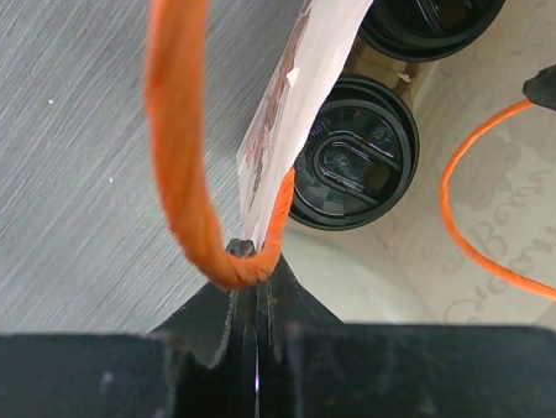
- closer to camera (the spot at (116, 189) vs the spot at (534, 208)): spot at (534, 208)
- closer to camera (the spot at (351, 208) vs the spot at (25, 55)): spot at (351, 208)
- closer to camera (the spot at (461, 219) vs the spot at (69, 301)): spot at (461, 219)
- range the spot at (351, 208) to the spot at (25, 55) (mm): 258
- the spot at (68, 210) depth (from camera) (mm): 383
